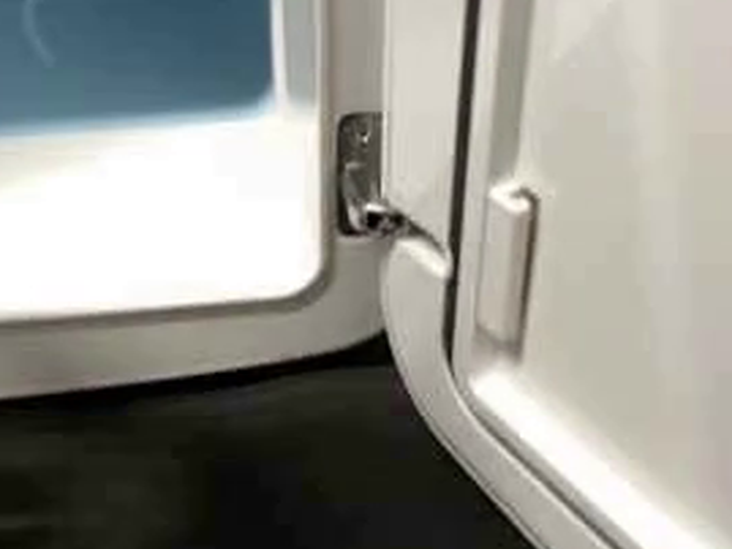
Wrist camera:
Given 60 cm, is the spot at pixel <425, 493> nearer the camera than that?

yes

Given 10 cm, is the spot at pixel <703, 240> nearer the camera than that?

no

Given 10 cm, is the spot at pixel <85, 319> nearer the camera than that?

no

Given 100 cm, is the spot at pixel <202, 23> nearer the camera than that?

yes

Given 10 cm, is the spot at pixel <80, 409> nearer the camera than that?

no

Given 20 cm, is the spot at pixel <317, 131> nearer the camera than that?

no

